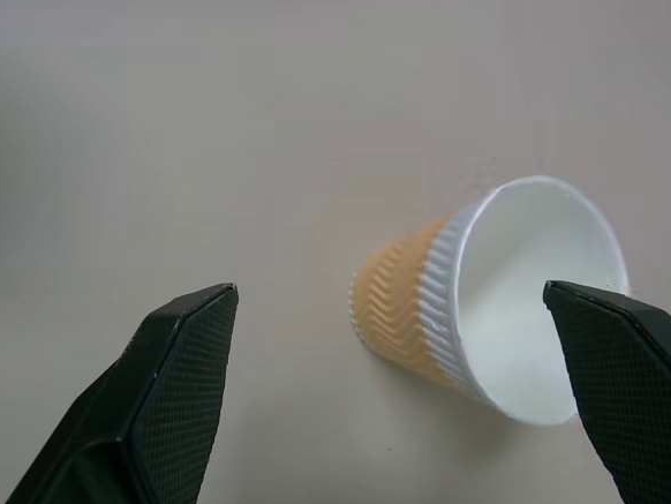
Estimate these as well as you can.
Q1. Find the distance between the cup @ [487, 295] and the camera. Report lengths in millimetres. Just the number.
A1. 190

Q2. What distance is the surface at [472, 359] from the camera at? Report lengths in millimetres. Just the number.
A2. 134

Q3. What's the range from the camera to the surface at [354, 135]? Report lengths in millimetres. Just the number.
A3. 216

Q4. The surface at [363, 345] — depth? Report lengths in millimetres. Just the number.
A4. 209

